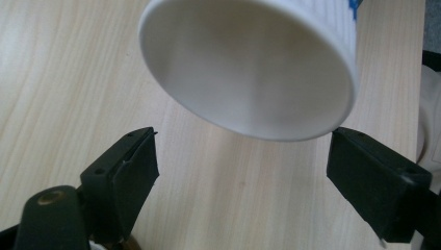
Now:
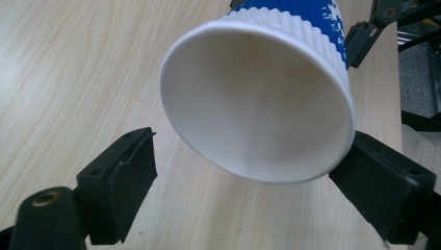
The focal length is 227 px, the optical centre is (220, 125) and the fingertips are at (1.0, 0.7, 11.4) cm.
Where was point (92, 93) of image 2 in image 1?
[74, 49]
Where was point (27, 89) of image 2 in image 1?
[3, 50]
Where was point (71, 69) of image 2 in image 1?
[47, 22]
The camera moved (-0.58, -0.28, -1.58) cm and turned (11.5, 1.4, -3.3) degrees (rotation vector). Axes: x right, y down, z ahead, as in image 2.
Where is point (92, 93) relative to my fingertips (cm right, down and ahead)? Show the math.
Same point in image 1: (74, 49)
Lens distortion: small
Corrected for the turn = (74, 49) rotated by (-11.5, -1.4, 3.3) degrees = (77, 88)
Disparity in x = 77 - 92 = -15 px
Pixels from centre = 77 - 220 = -143 px
Depth = (focal length * move right - pixels from centre * move ahead) / disparity = (227 * (-0.58) - (-143) * (-1.58)) / (-15) = (-131.66 - 225.94) / (-15) = -357.6 / (-15) = 23.8 cm
Right of the camera ≈ -13.6 cm
Down from the camera ≈ -3.4 cm
From the fingertips = (right, down, depth) - fingertips = (-13.6, -3.4, 23.8) - (1.0, 0.7, 11.4) = (-14.6, -4.1, 12.4) cm
Between the fingers? no
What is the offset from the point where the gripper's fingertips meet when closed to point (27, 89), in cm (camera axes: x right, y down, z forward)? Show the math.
Same point in image 1: (3, 50)
Lens distortion: small
Corrected for the turn = (3, 50) rotated by (-11.5, -1.4, 3.3) degrees = (7, 85)
Disparity in x = 7 - 27 = -20 px
Pixels from centre = 7 - 220 = -213 px
Depth = (focal length * move right - pixels from centre * move ahead) / disparity = (227 * (-0.58) - (-213) * (-1.58)) / (-20) = (-131.66 - 336.54) / (-20) = -468.2 / (-20) = 23.4 cm
Right of the camera ≈ -20.2 cm
Down from the camera ≈ -3.8 cm
From the fingertips = (right, down, depth) - fingertips = (-20.2, -3.8, 23.4) - (1.0, 0.7, 11.4) = (-21.2, -4.5, 12.0) cm
Between the fingers? no
